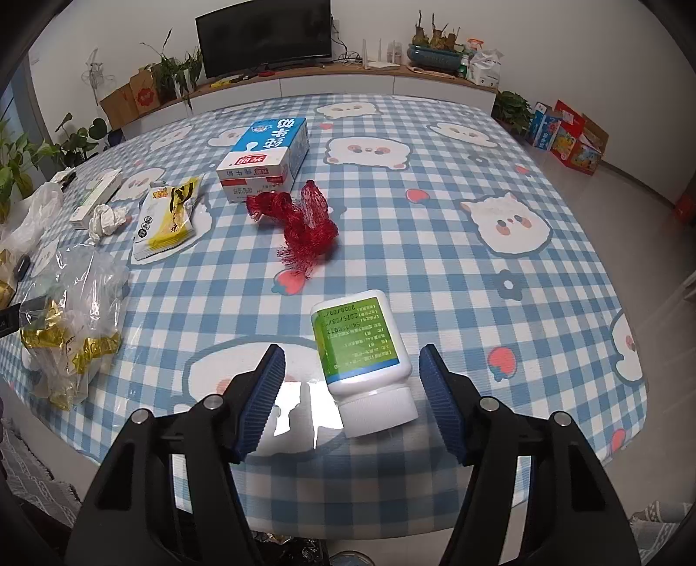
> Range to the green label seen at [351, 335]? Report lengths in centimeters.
~12.2 centimeters
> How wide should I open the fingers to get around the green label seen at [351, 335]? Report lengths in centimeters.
~3.4 centimeters
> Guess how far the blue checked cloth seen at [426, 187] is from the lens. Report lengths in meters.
~0.252 meters
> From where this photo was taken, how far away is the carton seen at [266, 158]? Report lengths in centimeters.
~21.0 centimeters
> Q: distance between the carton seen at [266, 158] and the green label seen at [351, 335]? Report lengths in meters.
~0.177 meters
